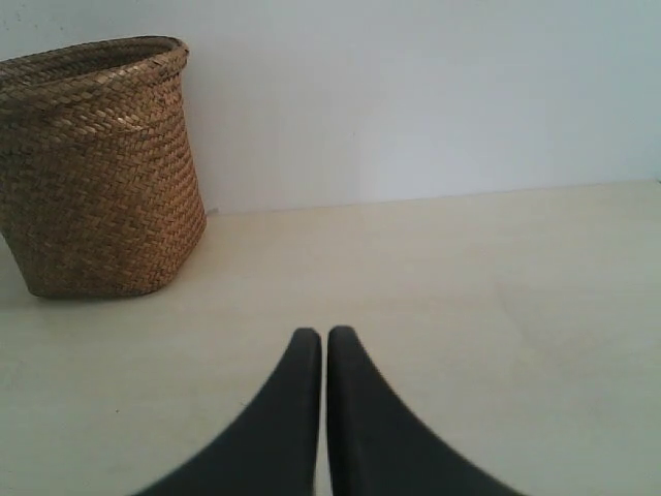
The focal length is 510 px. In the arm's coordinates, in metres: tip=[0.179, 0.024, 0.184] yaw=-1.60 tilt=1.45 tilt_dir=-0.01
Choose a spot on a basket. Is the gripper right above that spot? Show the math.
Basket: at (98, 166)
Where the gripper would land: below the image
Gap right in the image ≈ -0.202 m
Gap up in the image ≈ 0.326 m
Image right, in the arm's axes = (cos(yaw), sin(yaw)) = (cos(-1.60), sin(-1.60)) = (-0.029, -1.000)
Image up, in the arm's axes = (-sin(yaw), cos(yaw)) = (1.000, -0.029)
Move = gap right × image right + gap up × image up = -0.202 × (-0.029, -1.000) + 0.326 × (1.000, -0.029) = (0.332, 0.193) m
Target = tip + move = (0.179, 0.024) + (0.332, 0.193) = (0.511, 0.217) m
Length of the move = √(0.332² + 0.193²) = 0.384 m
Lined up (within 0.02 m)? 0.384 ≥ 0.02, so no
